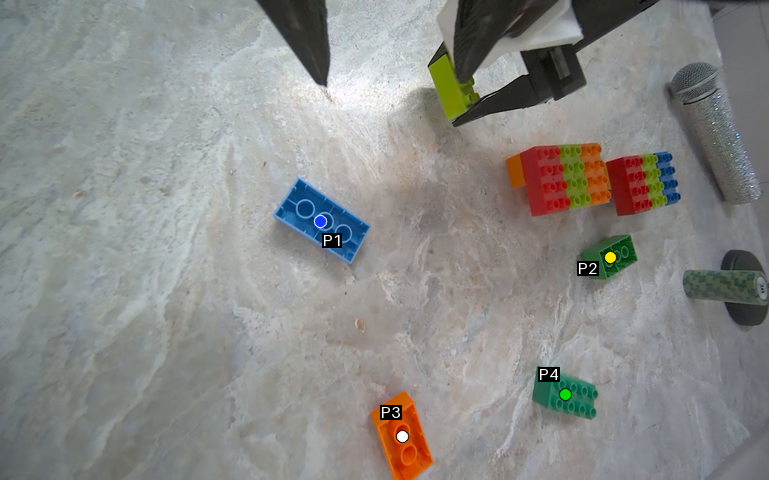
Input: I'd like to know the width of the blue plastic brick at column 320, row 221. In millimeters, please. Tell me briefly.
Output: 32 mm or so.
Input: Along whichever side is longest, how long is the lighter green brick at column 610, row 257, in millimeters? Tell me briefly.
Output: Estimated 71 mm.
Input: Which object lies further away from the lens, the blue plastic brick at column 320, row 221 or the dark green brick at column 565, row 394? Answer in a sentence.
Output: The dark green brick sits farther back.
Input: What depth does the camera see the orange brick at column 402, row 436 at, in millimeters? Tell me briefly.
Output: Maybe 212 mm.
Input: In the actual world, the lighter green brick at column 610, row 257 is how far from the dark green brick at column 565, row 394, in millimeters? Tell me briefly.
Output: Straight line: 156 mm.
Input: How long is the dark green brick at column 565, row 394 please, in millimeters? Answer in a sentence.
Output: It measures roughly 71 mm.
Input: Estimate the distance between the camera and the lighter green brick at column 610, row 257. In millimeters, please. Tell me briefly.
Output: Estimated at 320 mm.
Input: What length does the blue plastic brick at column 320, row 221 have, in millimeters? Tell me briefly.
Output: close to 65 mm
